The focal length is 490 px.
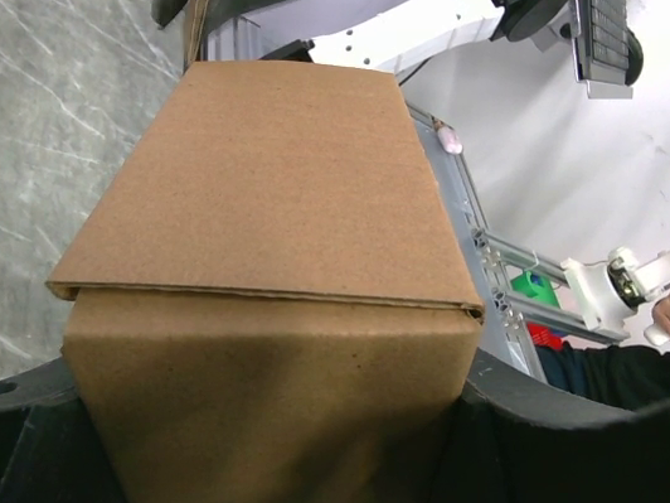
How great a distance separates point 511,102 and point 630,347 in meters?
0.561

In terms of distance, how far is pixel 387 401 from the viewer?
0.237ft

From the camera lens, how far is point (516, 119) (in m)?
1.148

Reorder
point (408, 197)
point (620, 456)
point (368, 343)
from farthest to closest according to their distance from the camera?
point (408, 197)
point (368, 343)
point (620, 456)

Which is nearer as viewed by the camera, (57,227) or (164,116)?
(164,116)

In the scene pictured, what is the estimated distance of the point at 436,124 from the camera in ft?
3.309

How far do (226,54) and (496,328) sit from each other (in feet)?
1.858

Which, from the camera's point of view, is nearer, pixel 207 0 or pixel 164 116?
pixel 164 116

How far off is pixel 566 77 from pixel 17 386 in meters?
1.197

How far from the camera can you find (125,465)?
0.250 ft

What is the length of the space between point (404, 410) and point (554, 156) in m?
1.367

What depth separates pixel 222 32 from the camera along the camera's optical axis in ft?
2.249

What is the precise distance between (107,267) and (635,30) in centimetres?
119.3

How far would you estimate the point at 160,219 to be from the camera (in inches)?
2.99

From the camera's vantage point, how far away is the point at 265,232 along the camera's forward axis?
7.6cm

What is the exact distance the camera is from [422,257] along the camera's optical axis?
74 millimetres

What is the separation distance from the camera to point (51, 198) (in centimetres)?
40.1

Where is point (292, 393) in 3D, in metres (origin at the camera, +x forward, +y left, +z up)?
(0.069, 0.006, -0.020)

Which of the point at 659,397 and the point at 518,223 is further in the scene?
the point at 518,223

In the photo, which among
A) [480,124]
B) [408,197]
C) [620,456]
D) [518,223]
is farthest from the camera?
[518,223]

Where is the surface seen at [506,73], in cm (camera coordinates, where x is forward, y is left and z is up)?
(102.1, -35.4, 36.7)

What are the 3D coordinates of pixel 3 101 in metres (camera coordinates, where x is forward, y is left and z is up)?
(0.414, 0.291, 0.132)

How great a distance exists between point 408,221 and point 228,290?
33mm
